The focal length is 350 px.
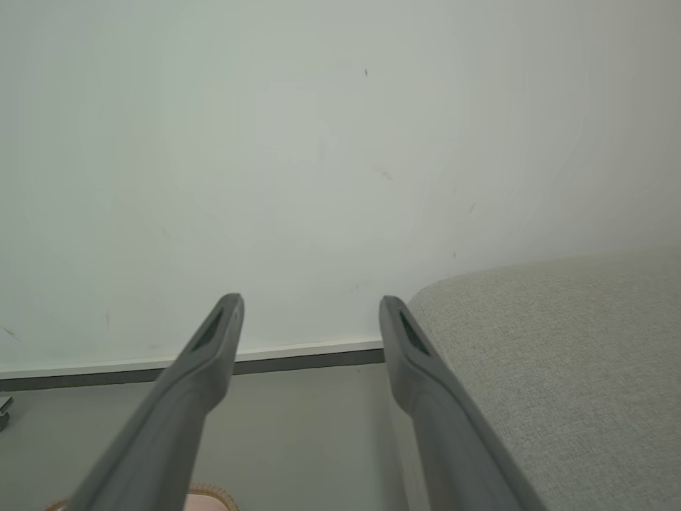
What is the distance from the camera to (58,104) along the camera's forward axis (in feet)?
1.700

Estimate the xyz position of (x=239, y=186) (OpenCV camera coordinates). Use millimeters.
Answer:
(-176, -120, 593)

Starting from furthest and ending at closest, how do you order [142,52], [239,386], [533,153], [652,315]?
1. [239,386]
2. [533,153]
3. [142,52]
4. [652,315]

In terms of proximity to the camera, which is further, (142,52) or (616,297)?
(142,52)

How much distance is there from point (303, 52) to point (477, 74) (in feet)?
0.868

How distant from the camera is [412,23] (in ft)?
1.652

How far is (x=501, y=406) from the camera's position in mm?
272

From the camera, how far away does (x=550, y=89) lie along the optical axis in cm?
54.9

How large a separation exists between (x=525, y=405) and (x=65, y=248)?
0.767m

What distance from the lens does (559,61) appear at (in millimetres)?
533

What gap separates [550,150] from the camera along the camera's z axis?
0.591 meters

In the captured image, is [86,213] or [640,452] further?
[86,213]

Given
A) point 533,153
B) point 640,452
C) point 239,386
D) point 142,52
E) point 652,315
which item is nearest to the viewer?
point 640,452

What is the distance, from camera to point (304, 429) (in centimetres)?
62.9

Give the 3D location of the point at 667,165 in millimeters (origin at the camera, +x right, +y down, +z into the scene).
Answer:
(557, -153, 607)

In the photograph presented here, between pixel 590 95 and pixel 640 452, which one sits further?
pixel 590 95

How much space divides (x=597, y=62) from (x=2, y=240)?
1078 millimetres

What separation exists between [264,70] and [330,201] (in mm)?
231

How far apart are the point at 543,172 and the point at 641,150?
0.163 m

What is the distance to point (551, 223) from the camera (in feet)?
2.130

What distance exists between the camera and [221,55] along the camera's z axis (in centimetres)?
50.6

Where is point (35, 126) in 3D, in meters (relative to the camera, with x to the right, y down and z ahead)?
(-0.510, -0.216, 0.529)

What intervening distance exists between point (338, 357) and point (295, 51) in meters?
0.591
